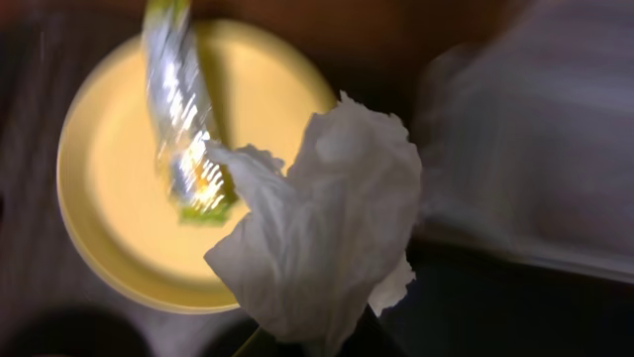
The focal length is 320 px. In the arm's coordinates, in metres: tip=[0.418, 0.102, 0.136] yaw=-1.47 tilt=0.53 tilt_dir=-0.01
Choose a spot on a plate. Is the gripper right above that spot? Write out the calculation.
Plate: at (142, 249)
Going straight down, the gripper lands at: (303, 244)
Gap right in the picture ≈ -0.113 m
Gap up in the picture ≈ -0.004 m
Picture right, in the arm's axes = (cos(yaw), sin(yaw)) = (cos(-1.47), sin(-1.47)) = (0.101, -0.995)
Picture up, in the arm's axes = (-sin(yaw), cos(yaw)) = (0.995, 0.101)
Move = gap right * picture right + gap up * picture up = -0.113 * (0.101, -0.995) + (-0.004) * (0.995, 0.101) = (-0.015, 0.112) m
Target = tip + move = (0.418, 0.102) + (-0.015, 0.112) = (0.403, 0.214) m
Distance to move = sqrt((-0.015)^2 + 0.112^2) = 0.113 m
Lined up (within 0.02 m)? 0.113 >= 0.02, so no
